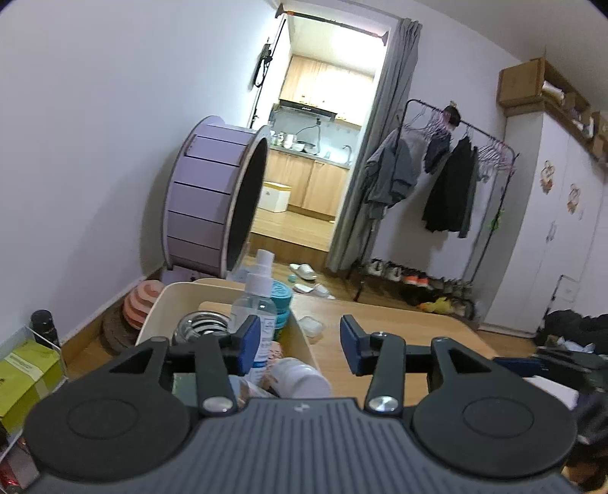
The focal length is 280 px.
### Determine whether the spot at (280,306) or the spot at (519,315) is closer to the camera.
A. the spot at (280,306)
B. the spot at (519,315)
A

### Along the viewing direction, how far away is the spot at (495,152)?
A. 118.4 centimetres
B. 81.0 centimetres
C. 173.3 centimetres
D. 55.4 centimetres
C

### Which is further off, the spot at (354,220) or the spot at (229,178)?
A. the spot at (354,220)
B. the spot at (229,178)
A

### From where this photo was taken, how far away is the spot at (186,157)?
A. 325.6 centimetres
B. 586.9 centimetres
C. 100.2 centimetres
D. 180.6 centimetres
C

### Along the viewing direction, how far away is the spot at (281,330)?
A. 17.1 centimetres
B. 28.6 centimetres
B

